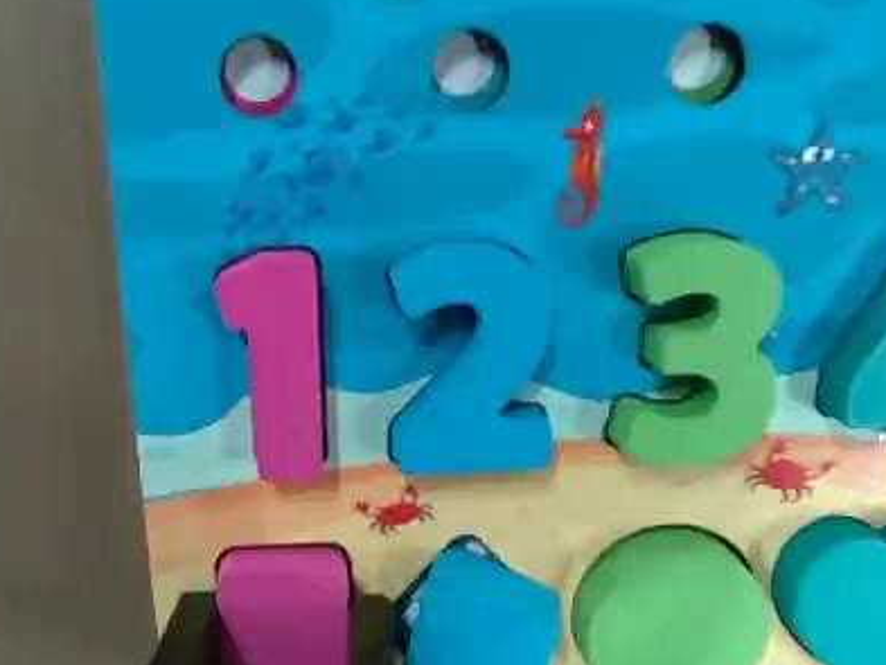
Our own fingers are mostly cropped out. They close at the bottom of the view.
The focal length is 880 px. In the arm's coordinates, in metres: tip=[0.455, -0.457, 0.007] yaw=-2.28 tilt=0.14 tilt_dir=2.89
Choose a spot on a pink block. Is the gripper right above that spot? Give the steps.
Pink block: pixel (287, 593)
Going straight down, the gripper lands at: (286, 640)
Error right in the image ≈ 0.001 m
Error up in the image ≈ 0.016 m
Image right, in the arm's axes = (cos(yaw), sin(yaw)) = (cos(-2.28), sin(-2.28)) = (-0.651, -0.759)
Image up, in the arm's axes = (-sin(yaw), cos(yaw)) = (0.759, -0.651)
Move = error right · image right + error up · image up = 0.001 · (-0.651, -0.759) + 0.016 · (0.759, -0.651) = (0.011, -0.011) m
New position = tip + move = (0.455, -0.457) + (0.011, -0.011) = (0.466, -0.468) m
Length of the move = √(0.011² + (-0.011)²) = 0.016 m
Lined up (within 0.02 m)? 0.016 < 0.02, so yes
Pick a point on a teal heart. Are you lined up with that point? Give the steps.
Teal heart: pixel (878, 603)
Going straight down, the gripper lands at: (286, 640)
Error right in the image ≈ 0.106 m
Error up in the image ≈ 0.007 m
Image right, in the arm's axes = (cos(yaw), sin(yaw)) = (cos(-2.28), sin(-2.28)) = (-0.651, -0.759)
Image up, in the arm's axes = (-sin(yaw), cos(yaw)) = (0.759, -0.651)
Move = error right · image right + error up · image up = 0.106 · (-0.651, -0.759) + 0.007 · (0.759, -0.651) = (-0.064, -0.085) m
New position = tip + move = (0.455, -0.457) + (-0.064, -0.085) = (0.391, -0.542) m
Length of the move = √((-0.064)² + (-0.085)²) = 0.106 m
Lined up (within 0.02 m)? 0.106 ≥ 0.02, so no
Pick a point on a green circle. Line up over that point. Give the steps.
Green circle: pixel (672, 609)
Going straight down, the gripper lands at: (286, 640)
Error right in the image ≈ 0.068 m
Error up in the image ≈ 0.007 m
Image right, in the arm's axes = (cos(yaw), sin(yaw)) = (cos(-2.28), sin(-2.28)) = (-0.651, -0.759)
Image up, in the arm's axes = (-sin(yaw), cos(yaw)) = (0.759, -0.651)
Move = error right · image right + error up · image up = 0.068 · (-0.651, -0.759) + 0.007 · (0.759, -0.651) = (-0.039, -0.056) m
New position = tip + move = (0.455, -0.457) + (-0.039, -0.056) = (0.416, -0.513) m
Length of the move = √((-0.039)² + (-0.056)²) = 0.068 m
Lined up already (within 0.02 m)? 0.068 ≥ 0.02, so no
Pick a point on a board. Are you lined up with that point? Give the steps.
Board: pixel (582, 174)
Going straight down, the gripper lands at: (286, 640)
Error right in the image ≈ 0.048 m
Error up in the image ≈ 0.082 m
Image right, in the arm's axes = (cos(yaw), sin(yaw)) = (cos(-2.28), sin(-2.28)) = (-0.651, -0.759)
Image up, in the arm's axes = (-sin(yaw), cos(yaw)) = (0.759, -0.651)
Move = error right · image right + error up · image up = 0.048 · (-0.651, -0.759) + 0.082 · (0.759, -0.651) = (0.031, -0.090) m
New position = tip + move = (0.455, -0.457) + (0.031, -0.090) = (0.486, -0.547) m
Length of the move = √(0.031² + (-0.090)²) = 0.095 m
Lined up (within 0.02 m)? 0.095 ≥ 0.02, so no
